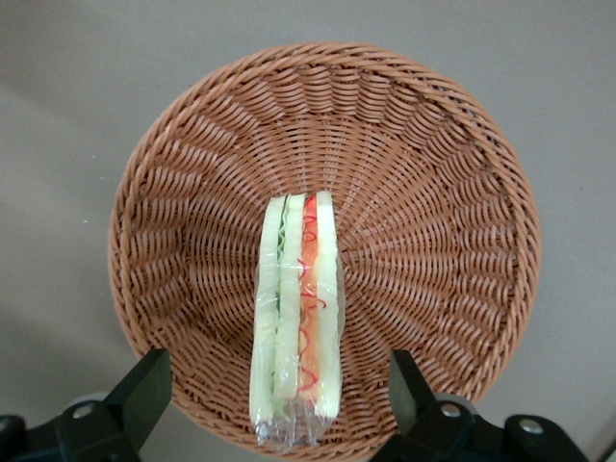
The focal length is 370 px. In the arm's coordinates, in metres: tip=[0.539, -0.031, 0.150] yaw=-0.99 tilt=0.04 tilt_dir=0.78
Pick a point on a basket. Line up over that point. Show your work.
Basket: pixel (433, 192)
Going straight down, the gripper lands at: (289, 317)
Error right in the image ≈ 0.107 m
Error up in the image ≈ 0.067 m
Image right, in the arm's axes = (cos(yaw), sin(yaw)) = (cos(-0.99), sin(-0.99)) = (0.549, -0.836)
Image up, in the arm's axes = (-sin(yaw), cos(yaw)) = (0.836, 0.549)
Move = error right × image right + error up × image up = 0.107 × (0.549, -0.836) + 0.067 × (0.836, 0.549) = (0.115, -0.053) m
New position = tip + move = (0.539, -0.031) + (0.115, -0.053) = (0.654, -0.084) m
Length of the move = √(0.115² + (-0.053)²) = 0.127 m
Lined up to begin with (within 0.02 m)? 0.127 ≥ 0.02, so no
